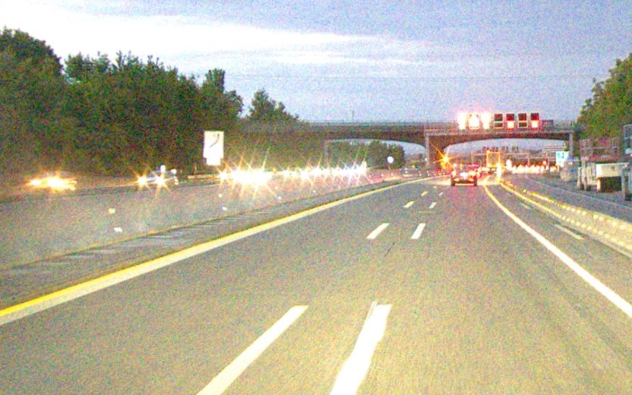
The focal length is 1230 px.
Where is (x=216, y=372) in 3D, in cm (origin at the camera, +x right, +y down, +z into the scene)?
(-71, 120, 899)

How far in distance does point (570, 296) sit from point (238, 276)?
4753 mm

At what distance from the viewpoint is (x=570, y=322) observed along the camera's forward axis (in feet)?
38.1

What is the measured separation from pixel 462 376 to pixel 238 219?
73.5ft

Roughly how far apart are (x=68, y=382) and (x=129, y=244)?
43.3ft

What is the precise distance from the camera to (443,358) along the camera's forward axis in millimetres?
9571

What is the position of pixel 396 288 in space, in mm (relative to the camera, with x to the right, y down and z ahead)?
(989, 1052, 14959)

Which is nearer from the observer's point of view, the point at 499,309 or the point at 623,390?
the point at 623,390

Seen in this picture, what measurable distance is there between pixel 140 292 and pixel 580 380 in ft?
23.2

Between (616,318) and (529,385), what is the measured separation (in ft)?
12.4

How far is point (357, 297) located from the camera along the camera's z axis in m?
14.0

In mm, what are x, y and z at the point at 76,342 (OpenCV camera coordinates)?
(-1980, 1146, 10591)

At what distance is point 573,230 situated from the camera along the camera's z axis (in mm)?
27083

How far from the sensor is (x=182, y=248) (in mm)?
21593

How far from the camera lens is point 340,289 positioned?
1489cm

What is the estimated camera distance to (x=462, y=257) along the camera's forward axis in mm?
19474

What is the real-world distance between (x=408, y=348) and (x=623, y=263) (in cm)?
911

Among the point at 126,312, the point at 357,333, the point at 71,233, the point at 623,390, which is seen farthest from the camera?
the point at 71,233

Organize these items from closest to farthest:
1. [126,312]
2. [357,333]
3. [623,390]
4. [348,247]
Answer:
[623,390] → [357,333] → [126,312] → [348,247]

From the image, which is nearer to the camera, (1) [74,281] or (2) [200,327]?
(2) [200,327]

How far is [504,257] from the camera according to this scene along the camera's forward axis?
19.5 metres

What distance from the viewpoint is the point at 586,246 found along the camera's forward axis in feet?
73.0

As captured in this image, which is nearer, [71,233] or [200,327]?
[200,327]
